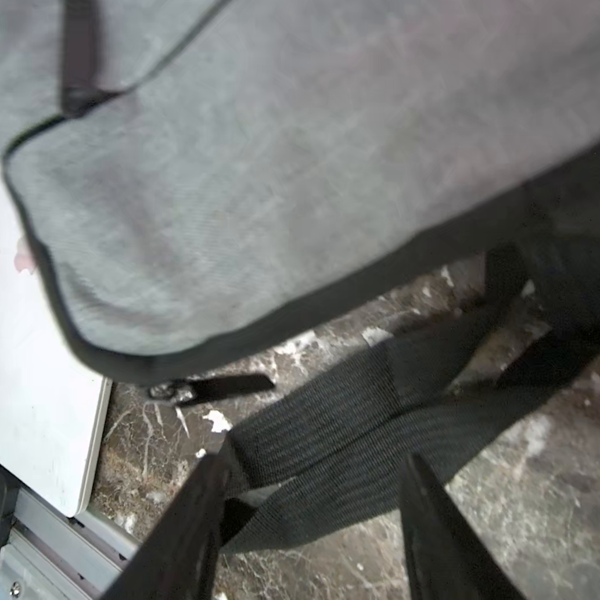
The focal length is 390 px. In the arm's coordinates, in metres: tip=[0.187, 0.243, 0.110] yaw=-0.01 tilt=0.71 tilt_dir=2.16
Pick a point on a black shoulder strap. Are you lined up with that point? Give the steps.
Black shoulder strap: at (356, 427)
Going straight down, the gripper lands at: (399, 392)
Error right in the picture ≈ -0.022 m
Error up in the picture ≈ -0.018 m
Picture right, in the arm's axes = (cos(yaw), sin(yaw)) = (cos(-0.01), sin(-0.01)) = (1.000, -0.010)
Picture up, in the arm's axes = (-sin(yaw), cos(yaw)) = (0.010, 1.000)
Move = error right × picture right + error up × picture up = -0.022 × (1.000, -0.010) + (-0.018) × (0.010, 1.000) = (-0.022, -0.018) m
New position = tip + move = (0.187, 0.243) + (-0.022, -0.018) = (0.165, 0.225) m
Length of the move = √((-0.022)² + (-0.018)²) = 0.028 m
Lined up (within 0.02 m)? 0.028 ≥ 0.02, so no
